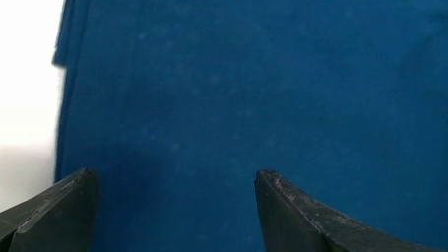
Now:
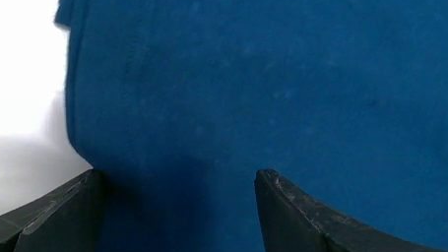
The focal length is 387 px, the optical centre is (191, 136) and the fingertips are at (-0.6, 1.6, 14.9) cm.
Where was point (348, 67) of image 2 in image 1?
[299, 88]
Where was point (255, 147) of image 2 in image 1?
[223, 158]
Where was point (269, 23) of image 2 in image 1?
[231, 55]
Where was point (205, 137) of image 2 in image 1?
[179, 152]
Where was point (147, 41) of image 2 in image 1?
[129, 76]
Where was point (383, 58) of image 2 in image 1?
[330, 80]
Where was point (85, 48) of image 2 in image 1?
[78, 84]
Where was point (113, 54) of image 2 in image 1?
[101, 87]
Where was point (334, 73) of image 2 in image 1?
[287, 94]
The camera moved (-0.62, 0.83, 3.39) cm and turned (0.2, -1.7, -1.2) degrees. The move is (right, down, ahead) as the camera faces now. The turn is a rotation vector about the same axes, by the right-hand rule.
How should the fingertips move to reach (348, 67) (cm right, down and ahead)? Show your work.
In image 1: (299, 88)
Lens distortion: small
Without the rotation = (299, 88) rotated by (-0.2, 1.7, 1.2) degrees = (312, 91)
Parallax in x = 312 - 348 = -36 px
Pixels from centre = 312 - 191 = 121 px
Depth = (focal length * move right - pixels from centre * move ahead) / parallax = (387 * (-0.62) - 121 * 3.39) / (-36) = (-239.94 - 410.19) / (-36) = -650.13 / (-36) = 18.1 cm
Right of the camera = (x - centre x) * depth / focal length = (348 - 191) * 18.1 / 387 = 7.3 cm
Down from the camera = (y - centre y) * depth / focal length = (67 - 136) * 18.1 / 387 = -3.2 cm
Offset = (right, down, depth) - fingertips = (7.3, -3.2, 18.1) - (-0.6, 1.6, 14.9) = (7.9, -4.8, 3.2) cm
If I closed now, would that point be between the fingertips? no
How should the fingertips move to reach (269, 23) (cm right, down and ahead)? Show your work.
In image 1: (231, 55)
Lens distortion: small
Without the rotation = (231, 55) rotated by (-0.2, 1.7, 1.2) degrees = (244, 57)
Parallax in y = 57 - 23 = 34 px
Pixels from centre = 57 - 136 = -79 px
Depth = (focal length * move down - pixels from centre * move ahead) / parallax = (387 * 0.83 - (-79) * 3.39) / 34 = (321.21 - (-267.81)) / 34 = 589.02 / 34 = 17.3 cm
Right of the camera = (x - centre x) * depth / focal length = (269 - 191) * 17.3 / 387 = 3.5 cm
Down from the camera = (y - centre y) * depth / focal length = (23 - 136) * 17.3 / 387 = -5.1 cm
Offset = (right, down, depth) - fingertips = (3.5, -5.1, 17.3) - (-0.6, 1.6, 14.9) = (4.1, -6.7, 2.4) cm
If I closed now, would that point be between the fingertips? no
